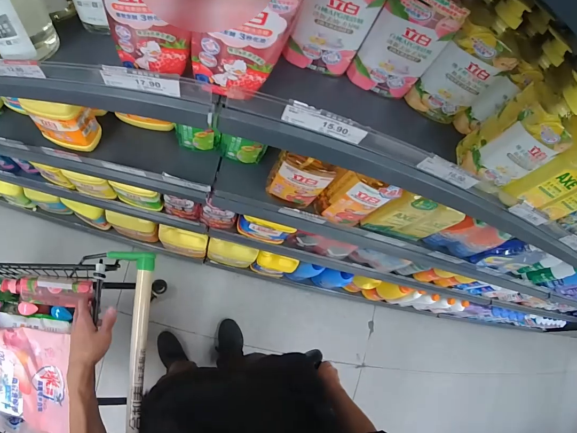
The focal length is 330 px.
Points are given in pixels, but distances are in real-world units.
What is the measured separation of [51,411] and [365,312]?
141.9cm

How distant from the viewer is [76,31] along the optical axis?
1.173ft

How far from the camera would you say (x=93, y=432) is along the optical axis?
35.2 centimetres

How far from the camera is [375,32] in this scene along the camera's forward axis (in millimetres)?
342

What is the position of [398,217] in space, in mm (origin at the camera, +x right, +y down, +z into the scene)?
(224, 2, 642)

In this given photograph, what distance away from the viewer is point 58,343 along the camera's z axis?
0.589 meters

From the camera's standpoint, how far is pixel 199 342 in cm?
136.0

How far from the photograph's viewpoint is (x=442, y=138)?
482 mm

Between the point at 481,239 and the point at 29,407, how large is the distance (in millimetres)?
1142

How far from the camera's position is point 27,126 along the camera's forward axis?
56.9 centimetres

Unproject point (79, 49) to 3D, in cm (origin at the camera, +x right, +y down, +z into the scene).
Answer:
(-28.1, -24.6, 35.3)

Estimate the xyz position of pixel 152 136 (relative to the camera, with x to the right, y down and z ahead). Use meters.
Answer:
(-0.292, -0.178, 0.660)

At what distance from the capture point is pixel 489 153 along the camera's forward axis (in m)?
0.388

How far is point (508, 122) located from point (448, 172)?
0.115m

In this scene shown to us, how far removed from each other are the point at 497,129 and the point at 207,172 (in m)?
0.557

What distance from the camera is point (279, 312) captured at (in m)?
1.462
